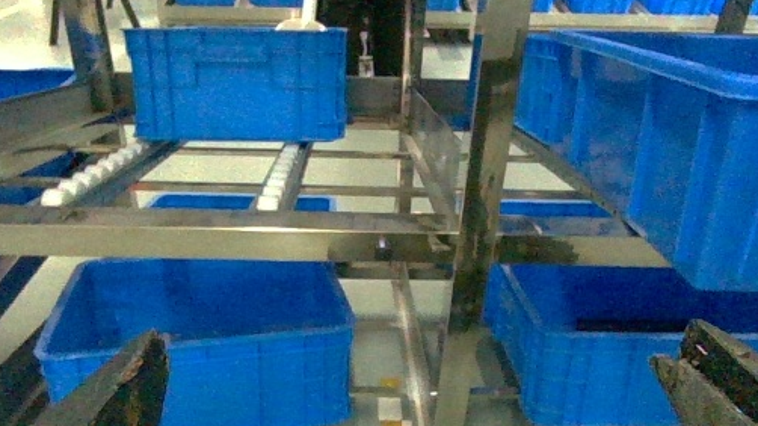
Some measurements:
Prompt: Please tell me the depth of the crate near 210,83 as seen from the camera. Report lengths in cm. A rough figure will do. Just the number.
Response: 86

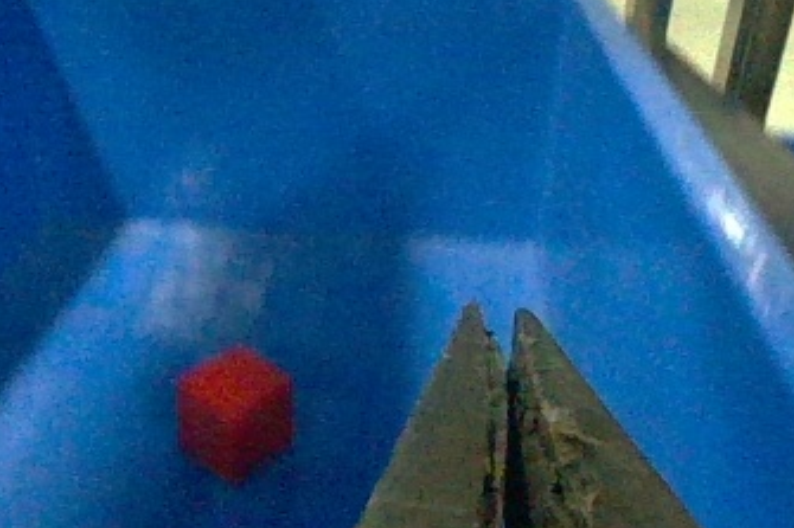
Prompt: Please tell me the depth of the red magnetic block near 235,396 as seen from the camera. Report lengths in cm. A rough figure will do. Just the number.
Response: 39

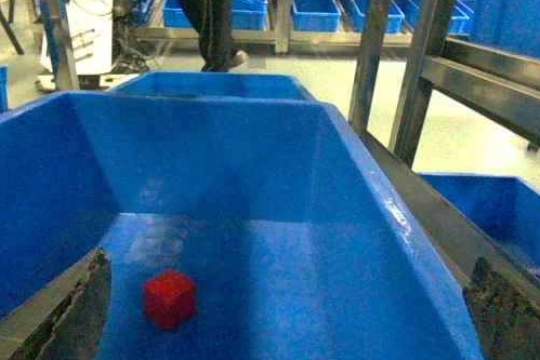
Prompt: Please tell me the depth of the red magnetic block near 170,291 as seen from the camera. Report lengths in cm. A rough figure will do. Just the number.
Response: 39

